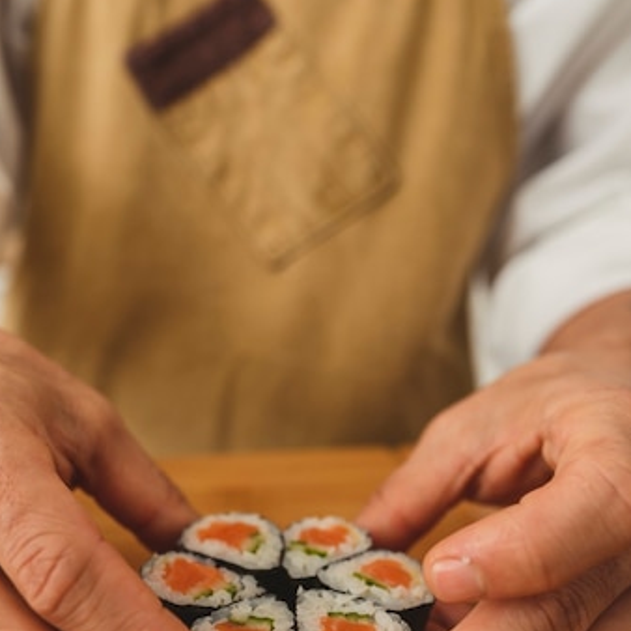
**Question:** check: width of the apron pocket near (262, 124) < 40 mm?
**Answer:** No.

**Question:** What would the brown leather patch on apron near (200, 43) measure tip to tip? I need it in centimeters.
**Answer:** Roughly 9.6 cm at its longest.

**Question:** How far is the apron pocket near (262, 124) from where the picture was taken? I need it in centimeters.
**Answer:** Around 107.1 cm.

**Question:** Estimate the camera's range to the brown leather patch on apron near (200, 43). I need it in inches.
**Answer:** Close to 42.1 in.

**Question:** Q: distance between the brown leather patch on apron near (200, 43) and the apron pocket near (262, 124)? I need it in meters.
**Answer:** They're about 0.065 m apart.

